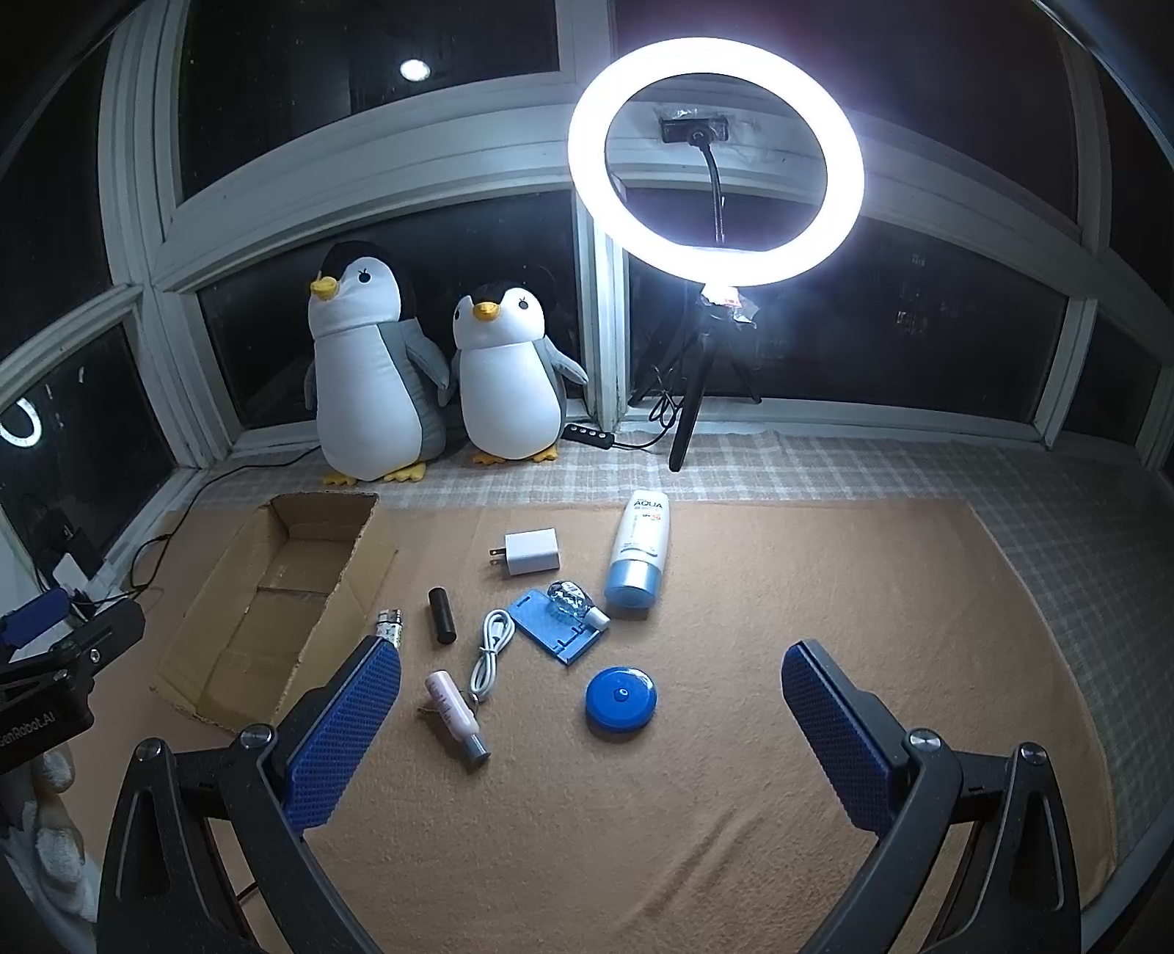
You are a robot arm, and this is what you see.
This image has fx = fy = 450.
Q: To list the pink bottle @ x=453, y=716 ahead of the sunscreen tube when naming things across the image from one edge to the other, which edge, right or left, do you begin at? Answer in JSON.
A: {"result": "left"}
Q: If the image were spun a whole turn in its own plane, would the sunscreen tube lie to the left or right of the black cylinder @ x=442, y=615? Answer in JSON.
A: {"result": "right"}
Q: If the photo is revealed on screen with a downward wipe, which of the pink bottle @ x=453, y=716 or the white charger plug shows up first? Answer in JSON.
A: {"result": "the white charger plug"}
